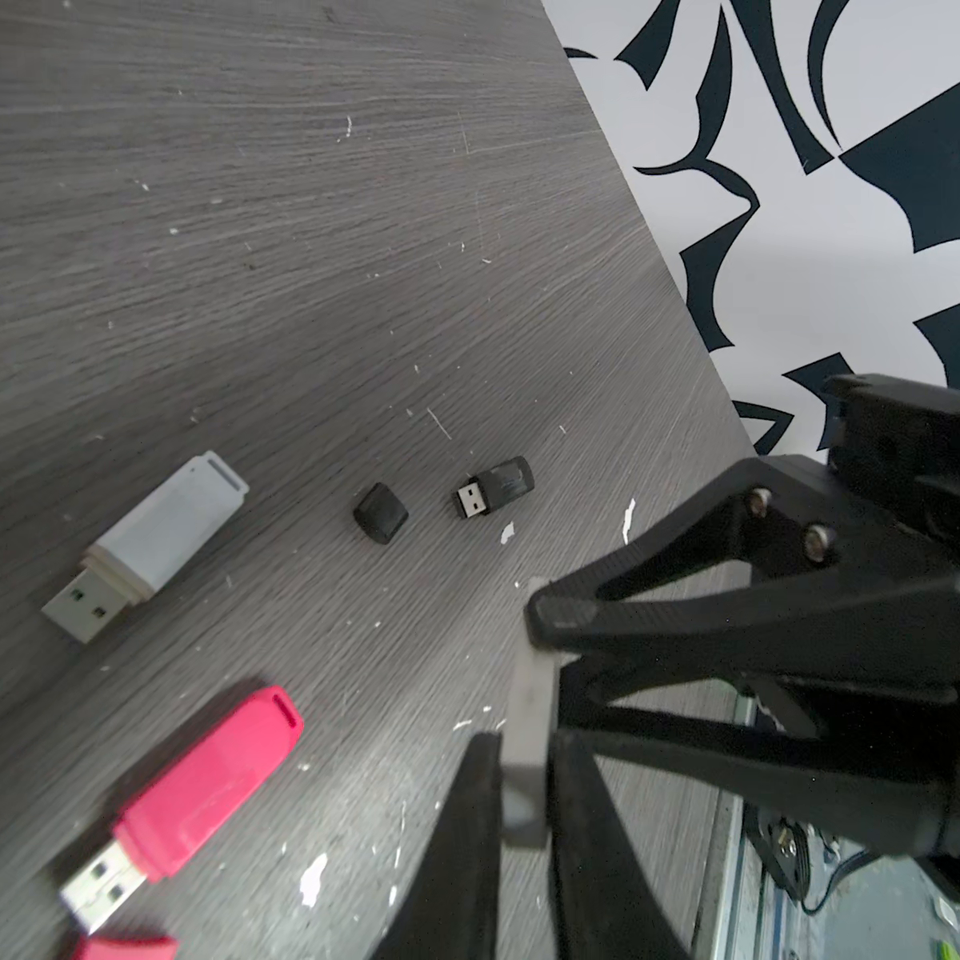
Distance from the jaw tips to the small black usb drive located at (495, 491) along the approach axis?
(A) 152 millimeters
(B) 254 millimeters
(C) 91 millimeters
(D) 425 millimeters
A
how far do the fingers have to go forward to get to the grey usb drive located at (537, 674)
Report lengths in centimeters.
1.2 centimeters
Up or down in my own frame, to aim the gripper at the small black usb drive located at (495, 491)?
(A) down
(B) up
A
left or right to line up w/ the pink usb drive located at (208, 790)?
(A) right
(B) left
B
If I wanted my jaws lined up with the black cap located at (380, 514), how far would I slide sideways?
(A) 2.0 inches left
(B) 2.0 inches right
A
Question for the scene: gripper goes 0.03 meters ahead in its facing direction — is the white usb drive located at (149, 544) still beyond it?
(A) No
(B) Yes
B
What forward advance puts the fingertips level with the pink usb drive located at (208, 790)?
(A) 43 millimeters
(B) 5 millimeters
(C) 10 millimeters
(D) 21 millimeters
D
